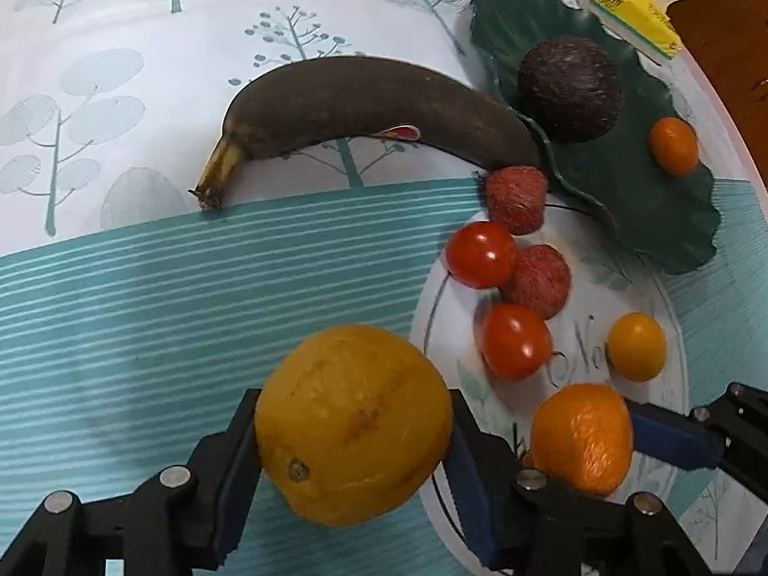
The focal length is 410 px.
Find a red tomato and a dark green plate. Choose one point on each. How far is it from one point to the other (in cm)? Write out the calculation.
Red tomato: pixel (480, 252), depth ~ 14.6 cm
Dark green plate: pixel (661, 216), depth ~ 21.4 cm
Difference across the image ~ 16.9 cm
Depth difference = 21.4 - 14.6 = 6.8 cm
Straight-line distance = sqrt(difference across the image**2 + depth difference**2) = sqrt(16.9**2 + 6.8**2) = 18.2 cm
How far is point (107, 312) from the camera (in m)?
0.128
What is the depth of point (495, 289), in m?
0.170
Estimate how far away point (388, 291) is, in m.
0.157
